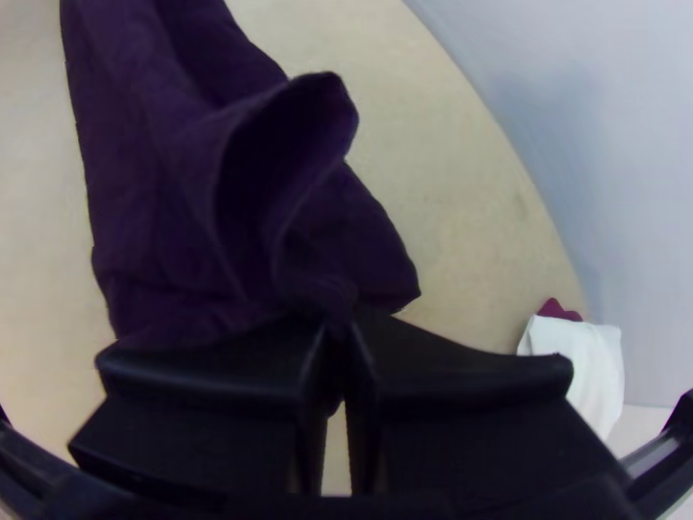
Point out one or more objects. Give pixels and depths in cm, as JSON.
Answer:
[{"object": "t-shirt", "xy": [146, 211], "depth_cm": 18.4}]

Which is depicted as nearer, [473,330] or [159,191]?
[159,191]

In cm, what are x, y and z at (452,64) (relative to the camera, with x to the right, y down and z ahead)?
(12.4, -21.9, 31.4)

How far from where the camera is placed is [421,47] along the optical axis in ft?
0.985

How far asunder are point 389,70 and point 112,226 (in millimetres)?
278

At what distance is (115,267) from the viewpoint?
17.5 centimetres

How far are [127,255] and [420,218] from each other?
0.228 meters

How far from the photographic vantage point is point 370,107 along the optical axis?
270 mm

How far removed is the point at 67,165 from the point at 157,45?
11.8cm

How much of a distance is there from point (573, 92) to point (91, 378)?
1.935 ft

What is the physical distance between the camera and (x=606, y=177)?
0.349 metres

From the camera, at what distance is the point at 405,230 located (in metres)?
0.272

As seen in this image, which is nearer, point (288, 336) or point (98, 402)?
point (288, 336)

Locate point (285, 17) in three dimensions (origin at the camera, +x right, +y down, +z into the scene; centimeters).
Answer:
(-5.8, -22.8, 24.8)

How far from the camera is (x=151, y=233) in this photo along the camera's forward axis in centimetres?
18.2

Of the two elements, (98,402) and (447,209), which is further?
(447,209)

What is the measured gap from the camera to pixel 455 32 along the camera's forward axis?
0.390 metres

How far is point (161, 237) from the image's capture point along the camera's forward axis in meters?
0.184
